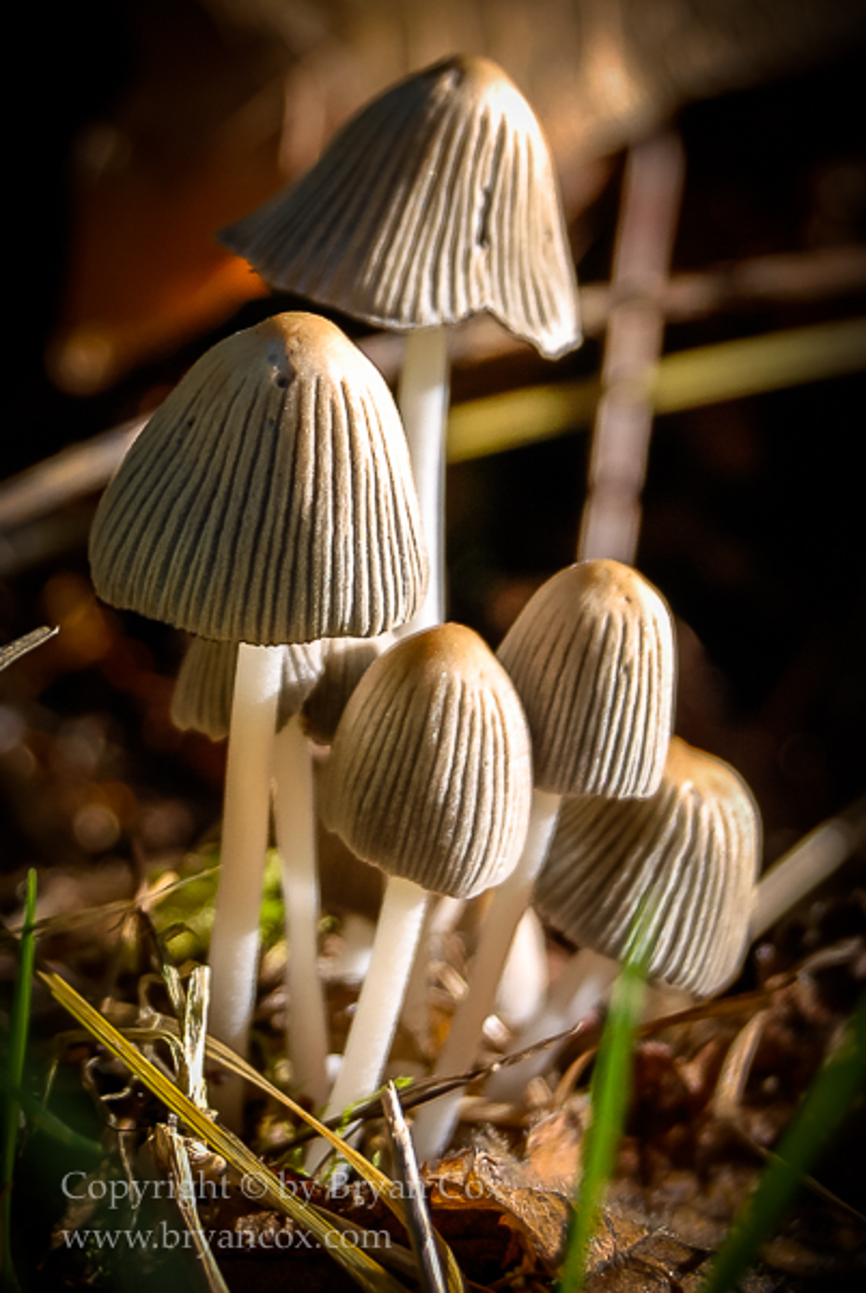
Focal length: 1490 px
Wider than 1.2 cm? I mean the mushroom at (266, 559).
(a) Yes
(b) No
a
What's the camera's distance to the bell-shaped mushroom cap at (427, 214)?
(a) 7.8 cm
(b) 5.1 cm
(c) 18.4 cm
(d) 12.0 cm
d
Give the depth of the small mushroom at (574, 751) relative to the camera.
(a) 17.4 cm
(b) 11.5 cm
b
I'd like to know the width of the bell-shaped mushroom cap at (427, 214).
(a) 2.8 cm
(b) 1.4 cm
a
